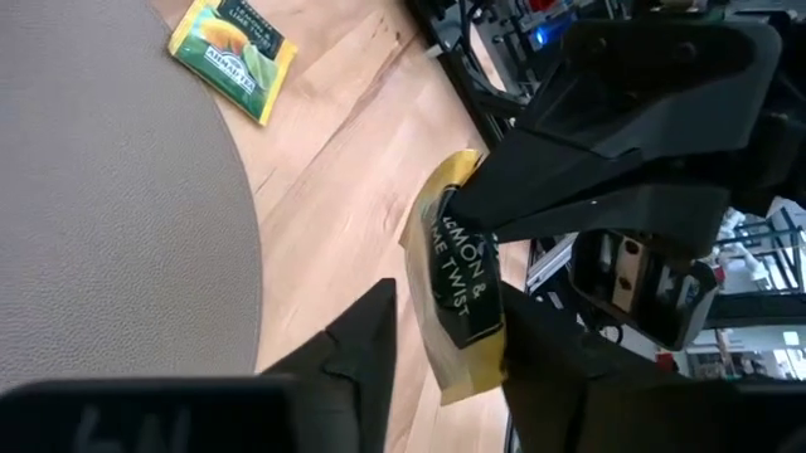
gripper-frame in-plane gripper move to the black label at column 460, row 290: Right by 0.003 meters / up by 0.009 meters
